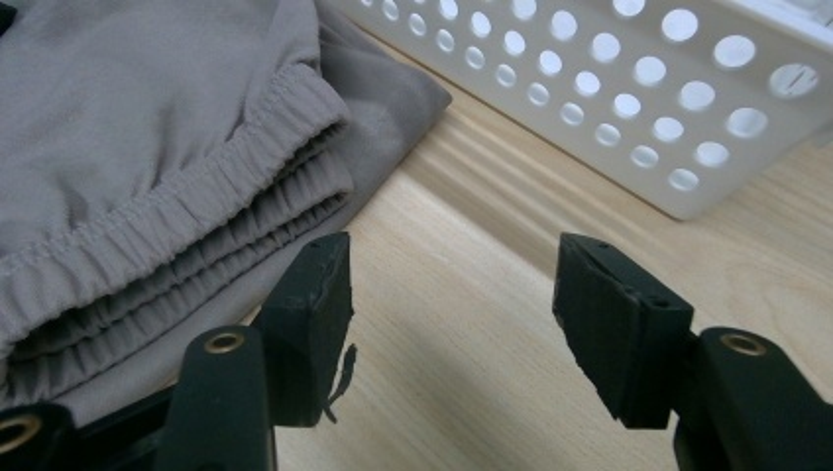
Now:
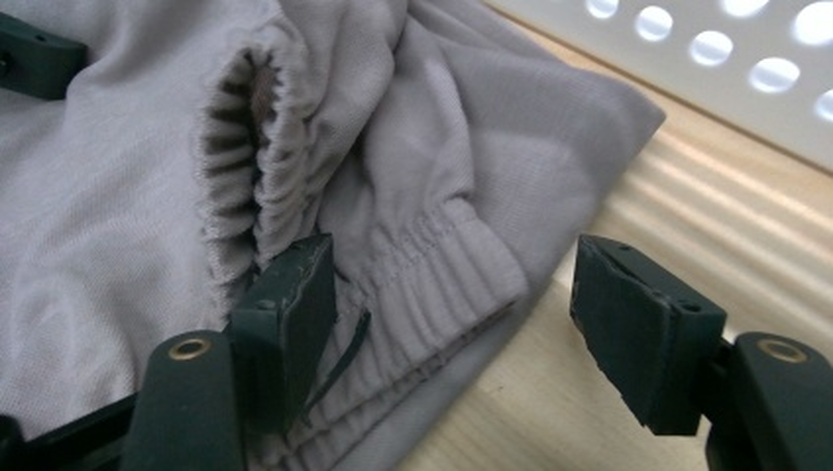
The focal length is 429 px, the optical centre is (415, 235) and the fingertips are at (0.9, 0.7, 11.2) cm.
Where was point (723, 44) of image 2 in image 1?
[480, 55]
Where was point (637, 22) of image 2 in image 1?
[437, 39]
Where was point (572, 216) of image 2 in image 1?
[387, 152]
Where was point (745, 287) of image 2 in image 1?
[505, 213]
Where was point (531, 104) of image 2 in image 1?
[365, 81]
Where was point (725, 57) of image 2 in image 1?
[483, 63]
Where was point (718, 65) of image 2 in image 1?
[481, 68]
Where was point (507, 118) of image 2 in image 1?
[349, 89]
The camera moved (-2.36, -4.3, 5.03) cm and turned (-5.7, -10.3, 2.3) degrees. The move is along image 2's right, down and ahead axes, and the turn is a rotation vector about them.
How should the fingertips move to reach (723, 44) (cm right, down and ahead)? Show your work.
Match in image 1: (480, 55)
Lens distortion: small
Without the rotation = (480, 55) rotated by (5.7, 10.3, -2.3) degrees = (559, -12)
Shift in x = 559 − 723 = -164 px
Pixels from centre = 559 − 415 = 144 px
Depth = (focal length × move right − pixels from centre × move ahead) ÷ shift = (429 × (-2.36) − 144 × 5.03) ÷ (-164) = (-1012.44 − 724.32) ÷ (-164) = -1736.76 ÷ (-164) = 10.6 cm
Right of the camera = (x − centre x) × depth ÷ focal length = (723 − 415) × 10.6 ÷ 429 = 7.6 cm
Down from the camera = (y − centre y) × depth ÷ focal length = (44 − 235) × 10.6 ÷ 429 = -4.7 cm
From the fingertips = (right, down, depth) − fingertips = (7.6, -4.7, 10.6) − (0.9, 0.7, 11.2) = (6.7, -5.4, -0.6) cm
Is that point where the fingertips would close? no
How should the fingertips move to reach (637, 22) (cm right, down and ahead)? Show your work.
Match in image 1: (437, 39)
Lens distortion: small
Without the rotation = (437, 39) rotated by (5.7, 10.3, -2.3) degrees = (510, -24)
Shift in x = 510 − 637 = -127 px
Pixels from centre = 510 − 415 = 95 px
Depth = (focal length × move right − pixels from centre × move ahead) ÷ shift = (429 × (-2.36) − 95 × 5.03) ÷ (-127) = (-1012.44 − 477.85) ÷ (-127) = -1490.29 ÷ (-127) = 11.7 cm
Right of the camera = (x − centre x) × depth ÷ focal length = (637 − 415) × 11.7 ÷ 429 = 6.1 cm
Down from the camera = (y − centre y) × depth ÷ focal length = (22 − 235) × 11.7 ÷ 429 = -5.8 cm
From the fingertips = (right, down, depth) − fingertips = (6.1, -5.8, 11.7) − (0.9, 0.7, 11.2) = (5.2, -6.5, 0.5) cm
Is that point where the fingertips would close? no
